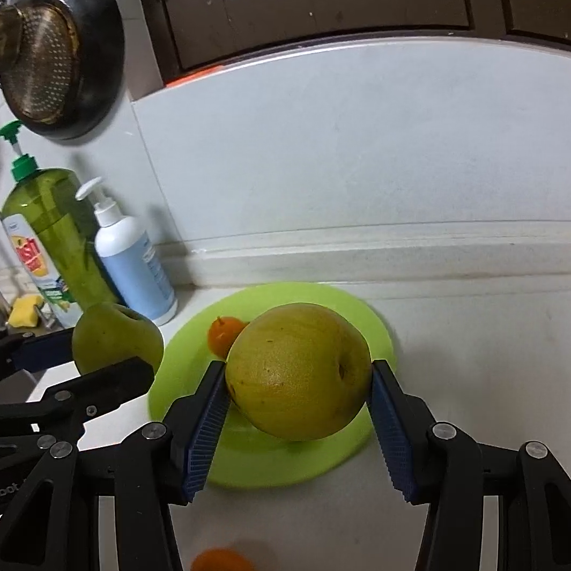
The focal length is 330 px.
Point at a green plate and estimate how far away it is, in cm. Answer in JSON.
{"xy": [250, 457], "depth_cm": 21.8}
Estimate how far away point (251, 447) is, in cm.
22.8
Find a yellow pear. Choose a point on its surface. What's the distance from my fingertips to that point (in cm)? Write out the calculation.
Where the fingertips would meet: pixel (300, 369), depth ≈ 12.9 cm
Yellow pear: pixel (297, 372), depth ≈ 9.6 cm
Forward = object depth - fingertip depth = 9.6 - 12.9 = -3.3 cm
Right of the fingertips ≈ -0.1 cm
Down from the fingertips ≈ -0.8 cm
Total distance = √(forward² + right² + down²) = √((-3.3)² + (-0.1)² + (-0.8)²) = 3.4 cm
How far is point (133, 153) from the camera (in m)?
0.337
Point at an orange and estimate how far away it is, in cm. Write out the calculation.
Location: (223, 331)
Edge pixels: (211, 352), (233, 317)
Apparent size = √((233 - 211)² + (352 - 317)²) = 41 px
Real size ≈ 4.0 cm
Depth = focal length × real size / apparent size = 330 × 4.0 / 41 = 32.2 cm
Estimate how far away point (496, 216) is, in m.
0.305
